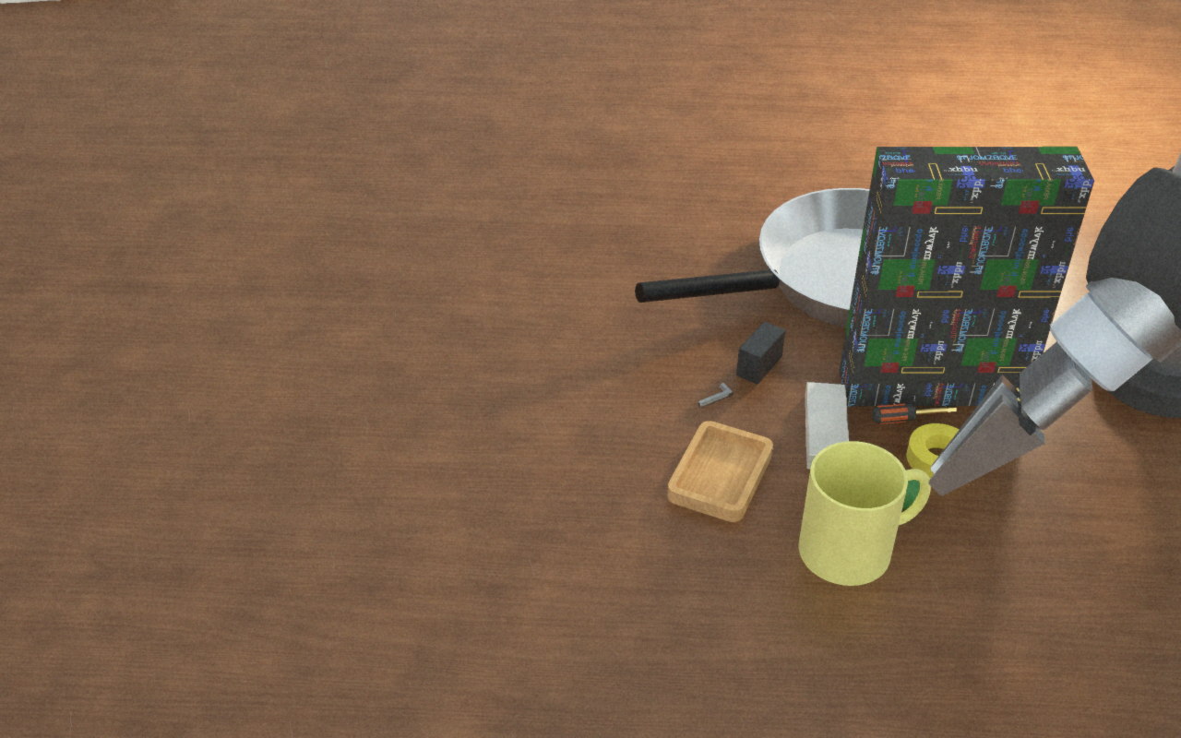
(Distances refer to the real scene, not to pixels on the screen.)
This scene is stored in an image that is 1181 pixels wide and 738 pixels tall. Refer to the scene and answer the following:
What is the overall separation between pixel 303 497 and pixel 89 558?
0.203 meters

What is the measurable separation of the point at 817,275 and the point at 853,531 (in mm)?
467

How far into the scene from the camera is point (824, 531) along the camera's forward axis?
4.006 ft

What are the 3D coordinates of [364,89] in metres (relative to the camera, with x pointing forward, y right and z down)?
(1.916, -0.318, -0.393)

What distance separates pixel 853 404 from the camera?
1.430 metres

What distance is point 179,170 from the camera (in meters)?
1.762

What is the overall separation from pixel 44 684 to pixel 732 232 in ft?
3.028

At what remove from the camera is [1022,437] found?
108.2 cm

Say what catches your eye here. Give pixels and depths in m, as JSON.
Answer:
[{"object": "tray", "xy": [720, 470], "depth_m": 1.357}, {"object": "box", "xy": [959, 269], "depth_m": 1.312}]

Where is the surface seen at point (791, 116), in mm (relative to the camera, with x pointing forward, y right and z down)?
(1866, 276, -346)

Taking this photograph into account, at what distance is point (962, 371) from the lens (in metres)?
1.400

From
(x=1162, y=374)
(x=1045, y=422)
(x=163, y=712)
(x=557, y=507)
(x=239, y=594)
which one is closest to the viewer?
(x=1045, y=422)

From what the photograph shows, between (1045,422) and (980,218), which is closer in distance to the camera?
(1045,422)

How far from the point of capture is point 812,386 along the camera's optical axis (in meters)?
1.424

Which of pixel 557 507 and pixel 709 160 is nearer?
pixel 557 507

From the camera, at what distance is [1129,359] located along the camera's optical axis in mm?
1057

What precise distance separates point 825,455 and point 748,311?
0.341 metres

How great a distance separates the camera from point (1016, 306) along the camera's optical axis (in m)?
1.343
